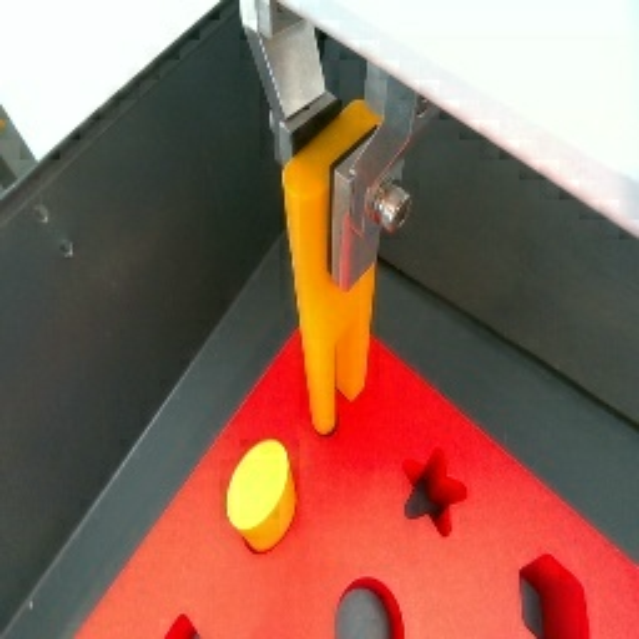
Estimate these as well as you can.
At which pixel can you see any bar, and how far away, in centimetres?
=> (x=325, y=300), 15 cm
